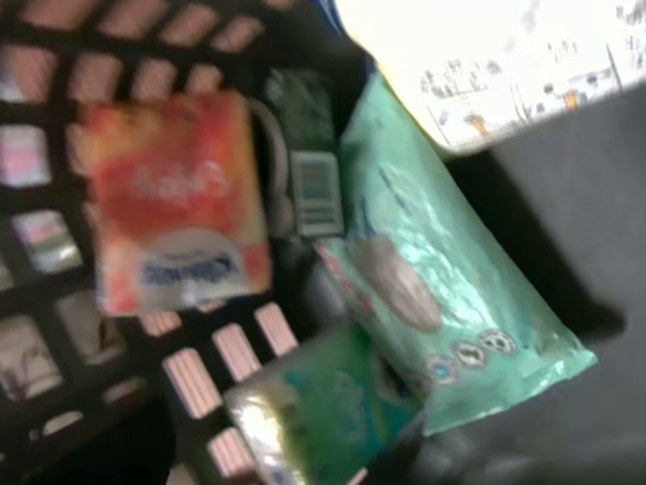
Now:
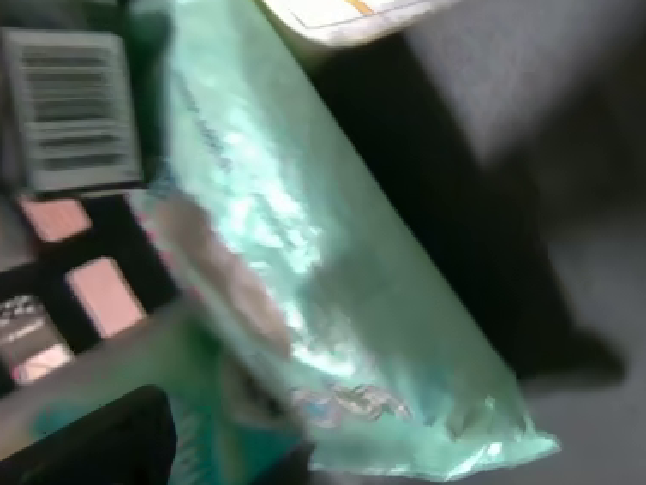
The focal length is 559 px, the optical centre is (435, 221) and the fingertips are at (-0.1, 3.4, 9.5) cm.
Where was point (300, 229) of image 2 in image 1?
[451, 244]
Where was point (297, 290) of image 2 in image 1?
[448, 280]
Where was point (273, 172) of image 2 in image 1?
[437, 215]
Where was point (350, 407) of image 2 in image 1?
[468, 360]
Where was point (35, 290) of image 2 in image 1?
[241, 321]
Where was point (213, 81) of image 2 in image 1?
[403, 172]
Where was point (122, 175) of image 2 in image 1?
[334, 229]
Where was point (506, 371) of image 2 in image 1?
[560, 322]
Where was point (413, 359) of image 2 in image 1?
[513, 310]
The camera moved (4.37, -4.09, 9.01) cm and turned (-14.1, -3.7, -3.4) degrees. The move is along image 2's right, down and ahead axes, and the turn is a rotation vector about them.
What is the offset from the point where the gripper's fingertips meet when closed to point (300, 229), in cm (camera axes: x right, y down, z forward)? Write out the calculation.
Same point in image 1: (451, 244)
Lens distortion: small
Corrected for the turn = (451, 244) rotated by (14.1, 3.7, 3.4) degrees = (491, 107)
Disparity in x = 491 − 300 = 191 px
Pixels from centre = 491 − 435 = 56 px
Depth = (focal length × move right − pixels from centre × move ahead) / disparity = (559 × 4.37 − 56 × 9.01) / 191 = (2442.83 − 504.56) / 191 = 1938.27 / 191 = 10.1 cm
Right of the camera = (x − centre x) × depth / focal length = (300 − 435) × 10.1 / 559 = -2.4 cm
Down from the camera = (y − centre y) × depth / focal length = (229 − 221) × 10.1 / 559 = 0.1 cm
From the fingertips = (right, down, depth) − fingertips = (-2.4, 0.1, 10.1) − (-0.1, 3.4, 9.5) = (-2.3, -3.3, 0.6) cm
Between the fingers? no
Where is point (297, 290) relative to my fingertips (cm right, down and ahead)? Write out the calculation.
Same point in image 1: (448, 280)
Lens distortion: small
Corrected for the turn = (448, 280) rotated by (14.1, 3.7, 3.4) degrees = (485, 143)
Disparity in x = 485 − 297 = 188 px
Pixels from centre = 485 − 435 = 50 px
Depth = (focal length × move right − pixels from centre × move ahead) / disparity = (559 × 4.37 − 50 × 9.01) / 188 = (2442.83 − 450.5) / 188 = 1992.33 / 188 = 10.6 cm
Right of the camera = (x − centre x) × depth / focal length = (297 − 435) × 10.6 / 559 = -2.6 cm
Down from the camera = (y − centre y) × depth / focal length = (290 − 221) × 10.6 / 559 = 1.3 cm
From the fingertips = (right, down, depth) − fingertips = (-2.6, 1.3, 10.6) − (-0.1, 3.4, 9.5) = (-2.5, -2.1, 1.1) cm
Between the fingers? no
